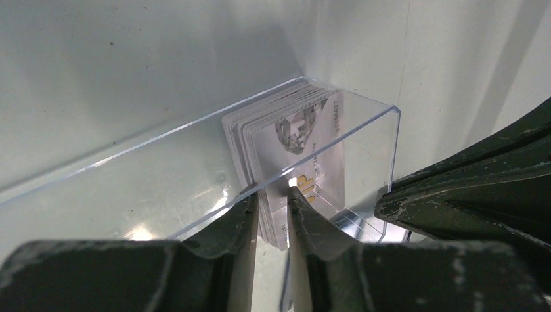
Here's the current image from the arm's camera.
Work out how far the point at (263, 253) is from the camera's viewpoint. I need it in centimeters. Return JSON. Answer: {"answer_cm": 21.9}
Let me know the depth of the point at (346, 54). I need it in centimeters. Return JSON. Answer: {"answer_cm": 17.8}
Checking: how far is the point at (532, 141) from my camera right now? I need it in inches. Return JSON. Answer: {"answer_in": 4.3}
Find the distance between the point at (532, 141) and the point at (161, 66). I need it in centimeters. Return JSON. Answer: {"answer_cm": 15.4}
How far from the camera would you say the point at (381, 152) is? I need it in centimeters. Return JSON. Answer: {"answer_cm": 25.2}
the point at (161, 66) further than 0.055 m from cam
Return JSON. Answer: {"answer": true}
